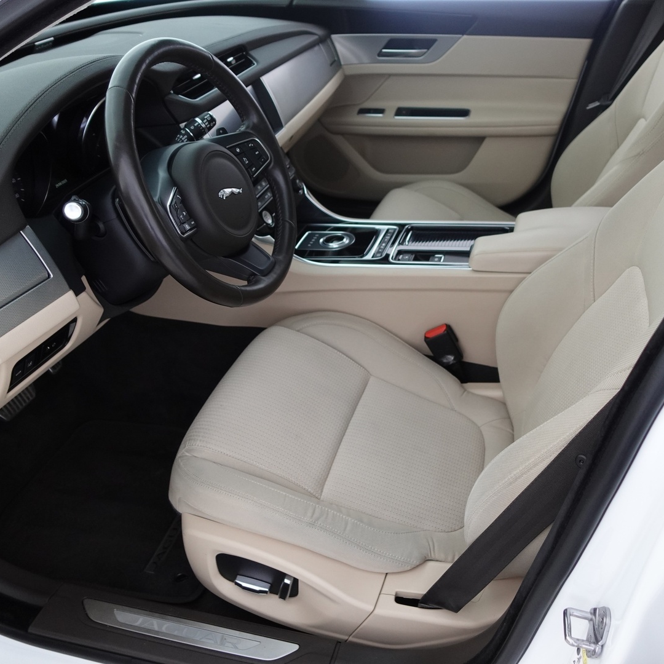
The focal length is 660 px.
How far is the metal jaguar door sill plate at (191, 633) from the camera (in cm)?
91.8
